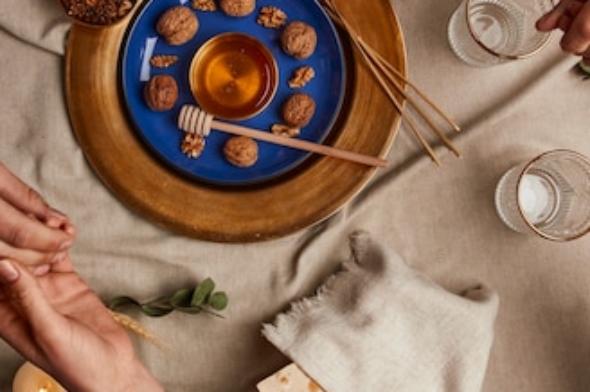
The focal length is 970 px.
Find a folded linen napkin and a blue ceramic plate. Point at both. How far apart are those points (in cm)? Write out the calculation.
Folded linen napkin: pixel (396, 353), depth ≈ 90.9 cm
Blue ceramic plate: pixel (209, 27), depth ≈ 95.1 cm
Offset in the image plane ≈ 35.9 cm
Depth offset = 95.1 - 90.9 = 4.2 cm
Distance = sqrt(offset in the image plane^2 + depth offset^2) = sqrt(35.9^2 + 4.2^2) = 36.1 cm
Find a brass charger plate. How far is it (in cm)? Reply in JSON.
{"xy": [231, 202], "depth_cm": 93.6}
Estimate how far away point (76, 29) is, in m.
0.942
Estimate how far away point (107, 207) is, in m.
0.954
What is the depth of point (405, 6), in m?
0.962
